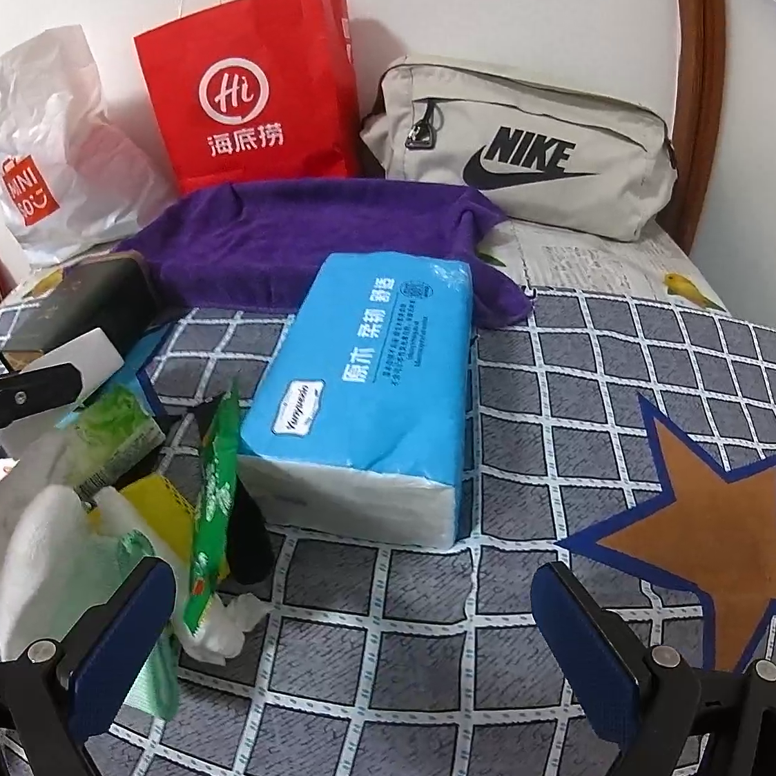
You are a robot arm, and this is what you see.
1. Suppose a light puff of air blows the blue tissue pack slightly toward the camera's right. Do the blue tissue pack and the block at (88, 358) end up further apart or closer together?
Further apart.
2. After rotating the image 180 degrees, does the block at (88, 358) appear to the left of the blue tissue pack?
No.
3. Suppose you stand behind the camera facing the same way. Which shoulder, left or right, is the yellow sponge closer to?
Left.
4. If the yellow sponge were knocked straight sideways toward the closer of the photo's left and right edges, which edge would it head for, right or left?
Left.
